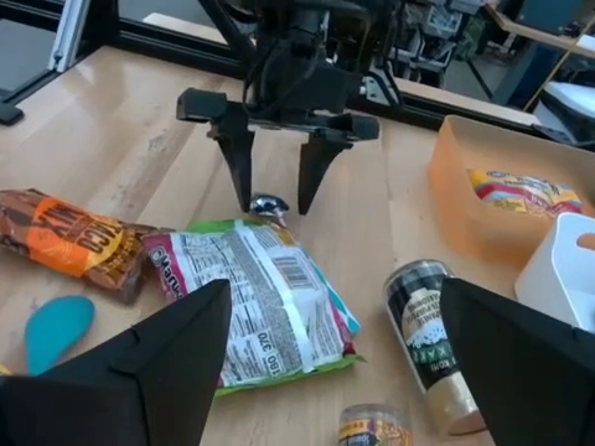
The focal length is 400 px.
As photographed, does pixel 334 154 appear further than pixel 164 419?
Yes

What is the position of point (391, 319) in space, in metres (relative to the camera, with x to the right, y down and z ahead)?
(0.071, 0.073, 0.304)

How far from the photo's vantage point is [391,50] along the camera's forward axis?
570 millimetres

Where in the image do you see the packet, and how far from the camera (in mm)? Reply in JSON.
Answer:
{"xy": [251, 297], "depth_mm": 258}

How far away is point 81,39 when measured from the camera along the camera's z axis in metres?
0.550

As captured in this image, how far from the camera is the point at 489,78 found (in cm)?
340.4

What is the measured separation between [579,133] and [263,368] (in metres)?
2.051

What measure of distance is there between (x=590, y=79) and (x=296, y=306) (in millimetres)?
2843

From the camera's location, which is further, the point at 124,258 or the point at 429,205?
the point at 429,205

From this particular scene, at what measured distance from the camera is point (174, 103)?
50.3 centimetres

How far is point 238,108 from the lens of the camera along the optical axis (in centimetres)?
32.4

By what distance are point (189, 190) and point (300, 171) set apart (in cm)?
10.9

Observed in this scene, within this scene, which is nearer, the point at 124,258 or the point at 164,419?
the point at 164,419

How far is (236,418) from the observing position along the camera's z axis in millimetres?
242

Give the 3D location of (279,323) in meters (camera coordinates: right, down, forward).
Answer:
(-0.011, 0.064, 0.253)

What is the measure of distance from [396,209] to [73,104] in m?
0.382

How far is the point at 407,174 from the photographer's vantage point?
1.638ft

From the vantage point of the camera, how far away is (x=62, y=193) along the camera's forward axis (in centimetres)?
34.8
